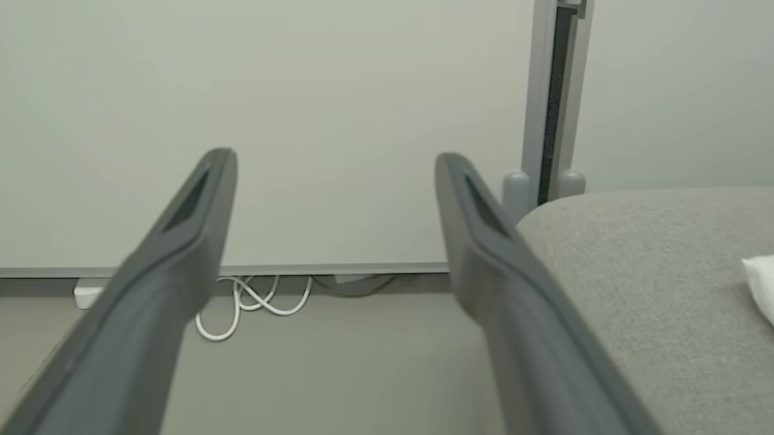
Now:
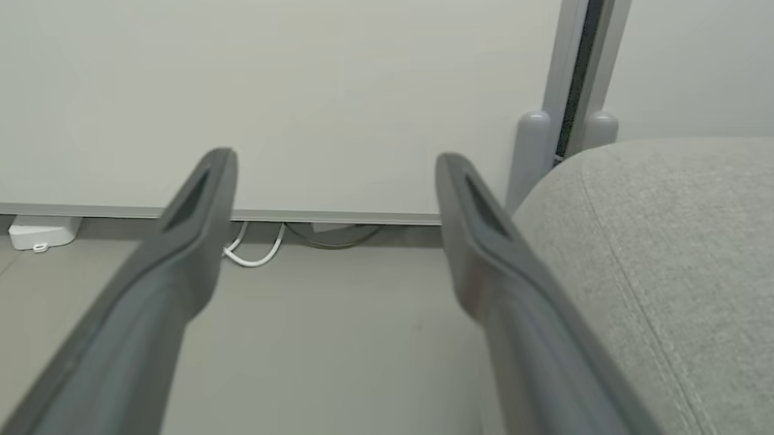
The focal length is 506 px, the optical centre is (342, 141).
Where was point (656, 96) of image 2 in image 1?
[614, 155]
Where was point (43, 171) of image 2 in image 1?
[107, 238]
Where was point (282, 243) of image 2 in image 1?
[310, 294]
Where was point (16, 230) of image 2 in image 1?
[79, 292]
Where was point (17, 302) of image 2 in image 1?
hidden
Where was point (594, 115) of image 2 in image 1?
[564, 173]
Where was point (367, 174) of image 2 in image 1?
[380, 229]
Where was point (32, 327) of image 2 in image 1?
hidden
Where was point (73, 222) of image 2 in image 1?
hidden
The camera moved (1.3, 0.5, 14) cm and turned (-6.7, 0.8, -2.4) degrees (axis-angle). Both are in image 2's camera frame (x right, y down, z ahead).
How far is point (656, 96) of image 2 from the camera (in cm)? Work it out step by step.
In image 1: (614, 155)
Lens distortion: small
Corrected for the turn = (614, 155) rotated by (6.7, -0.8, 2.4) degrees = (606, 107)
Shift in x = 606 - 656 = -50 px
Pixels from centre = 606 - 342 = 264 px
Depth = (focal length * move right - pixels from centre * move ahead) / shift = (506 * 1.3 - 264 * 14) / (-50) = (657.8 - 3696) / (-50) = -3038.2 / (-50) = 60.8 cm
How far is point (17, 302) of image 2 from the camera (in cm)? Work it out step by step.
In image 1: hidden, so can't triangulate
Estimated depth ≈ 68.2 cm
